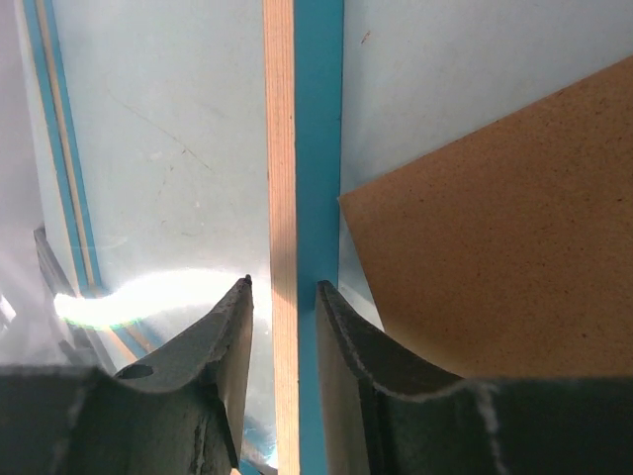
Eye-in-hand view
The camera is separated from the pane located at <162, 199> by 25.4 cm.
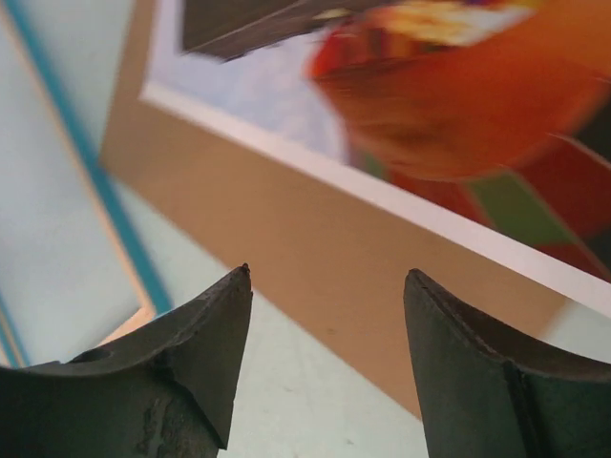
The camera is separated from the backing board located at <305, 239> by 30.6 cm.
